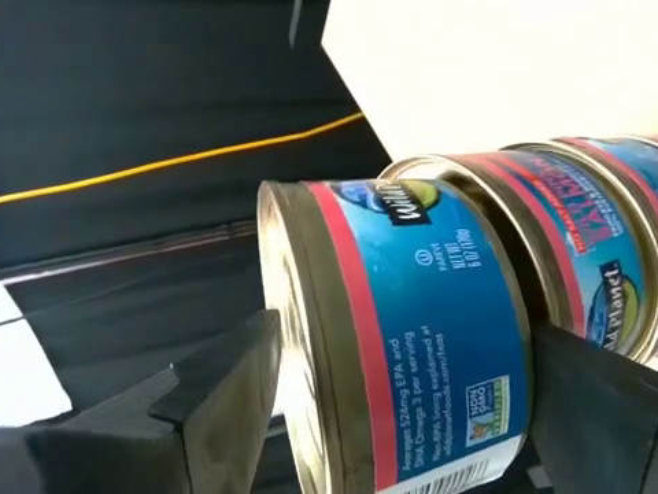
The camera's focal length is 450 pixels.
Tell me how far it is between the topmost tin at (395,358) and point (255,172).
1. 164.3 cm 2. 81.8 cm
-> 1
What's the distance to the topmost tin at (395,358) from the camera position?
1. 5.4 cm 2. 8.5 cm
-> 2
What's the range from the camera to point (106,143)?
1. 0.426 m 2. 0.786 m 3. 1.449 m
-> 3
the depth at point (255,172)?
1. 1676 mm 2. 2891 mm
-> 1
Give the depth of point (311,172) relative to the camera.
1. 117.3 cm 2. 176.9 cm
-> 2
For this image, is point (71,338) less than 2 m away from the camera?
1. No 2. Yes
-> 2
